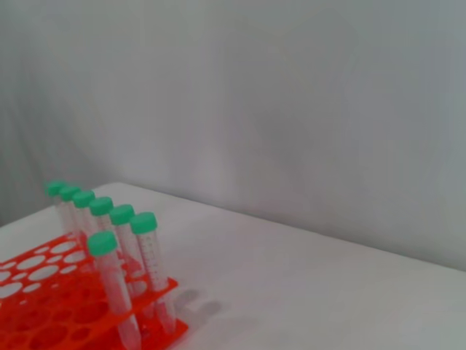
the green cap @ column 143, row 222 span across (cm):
2.0
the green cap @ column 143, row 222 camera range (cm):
34.9
